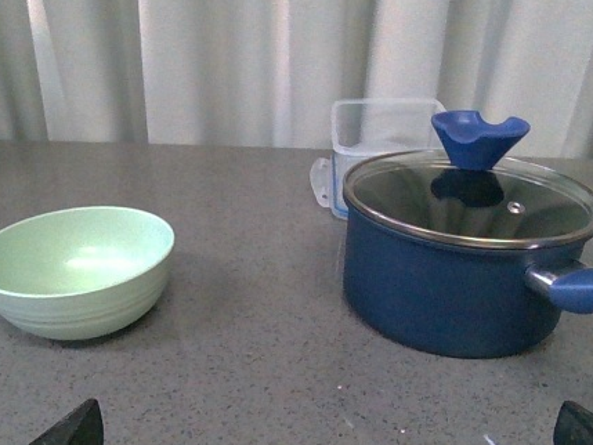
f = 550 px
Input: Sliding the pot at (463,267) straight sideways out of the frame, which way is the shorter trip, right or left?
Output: right
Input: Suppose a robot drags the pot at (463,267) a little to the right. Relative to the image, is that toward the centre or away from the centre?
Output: away from the centre
